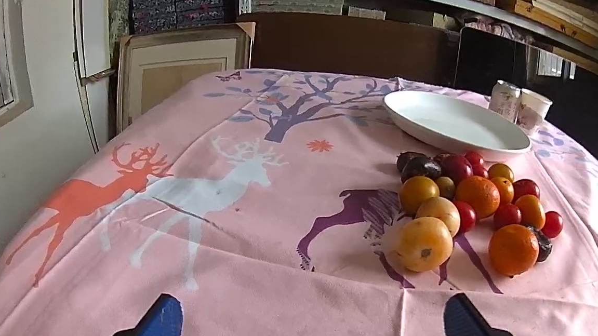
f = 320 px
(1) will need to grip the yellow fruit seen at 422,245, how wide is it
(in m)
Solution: Approx. 0.045 metres
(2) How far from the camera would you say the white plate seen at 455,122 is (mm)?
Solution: Approx. 526 millimetres
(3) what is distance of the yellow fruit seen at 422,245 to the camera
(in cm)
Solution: Approx. 22.1 centimetres
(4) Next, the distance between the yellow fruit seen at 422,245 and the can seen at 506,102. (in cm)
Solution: Approx. 49.8 centimetres
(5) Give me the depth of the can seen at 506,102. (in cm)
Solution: Approx. 53.0 centimetres
